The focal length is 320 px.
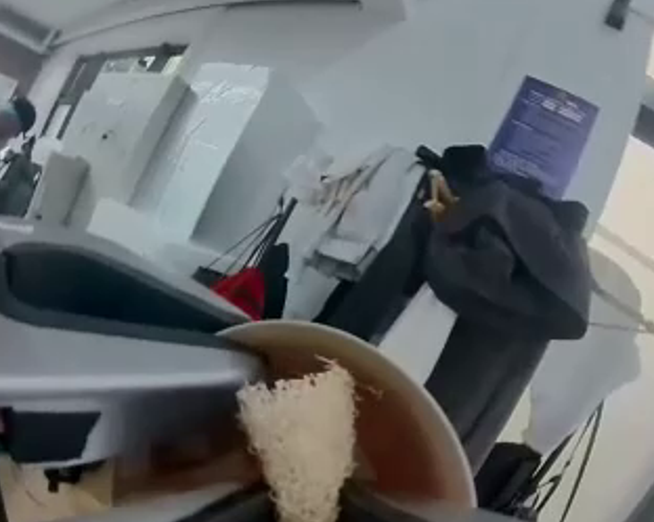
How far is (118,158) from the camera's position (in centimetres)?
119.1

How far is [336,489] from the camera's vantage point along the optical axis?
8.1 cm

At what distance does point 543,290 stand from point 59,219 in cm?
171.2

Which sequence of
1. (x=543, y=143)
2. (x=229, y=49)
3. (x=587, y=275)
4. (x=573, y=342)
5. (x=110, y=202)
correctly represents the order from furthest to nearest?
1. (x=229, y=49)
2. (x=110, y=202)
3. (x=543, y=143)
4. (x=573, y=342)
5. (x=587, y=275)

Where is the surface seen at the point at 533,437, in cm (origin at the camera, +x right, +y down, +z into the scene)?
(53.5, 42.3, 63.9)

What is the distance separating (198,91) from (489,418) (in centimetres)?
149.5

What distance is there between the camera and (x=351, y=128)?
1.315m

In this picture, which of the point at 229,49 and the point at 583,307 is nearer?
the point at 583,307

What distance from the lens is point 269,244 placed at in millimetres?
1067

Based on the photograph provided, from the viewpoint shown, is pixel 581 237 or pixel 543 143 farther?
pixel 543 143

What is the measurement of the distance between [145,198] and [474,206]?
122.3 cm

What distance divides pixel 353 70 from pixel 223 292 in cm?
116.5

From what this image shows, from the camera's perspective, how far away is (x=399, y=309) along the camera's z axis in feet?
2.252

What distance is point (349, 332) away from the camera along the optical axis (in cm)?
70.8

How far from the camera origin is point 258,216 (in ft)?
4.315

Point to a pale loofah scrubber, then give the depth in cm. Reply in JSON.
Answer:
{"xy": [298, 441], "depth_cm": 8.4}

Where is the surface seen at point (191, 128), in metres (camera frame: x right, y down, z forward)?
(-0.517, -0.531, 1.164)

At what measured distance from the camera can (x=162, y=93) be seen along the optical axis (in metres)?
1.176
